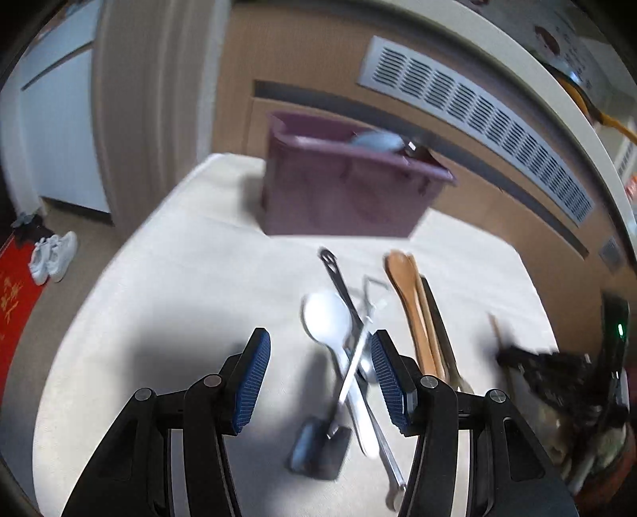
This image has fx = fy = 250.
[request] Estimate the camera's range to the spot at pixel x=344, y=148. I need it in centimeters. Leave out the unit.
[reply] 16.8
[request] Give me the direct distance from the spot at pixel x=297, y=346 to the spot at pixel x=217, y=228. I need it in centimeters. Leave out the unit.
[reply] 13.6
[request] Quick one: depth of the spot at pixel x=297, y=346? I need it in centimeters. Leave out the unit.
[reply] 16.8
[request] Between the spot at pixel x=248, y=289 and the spot at pixel x=284, y=222, how far is it? I need it in centimeters. Leave out the unit.
[reply] 7.4
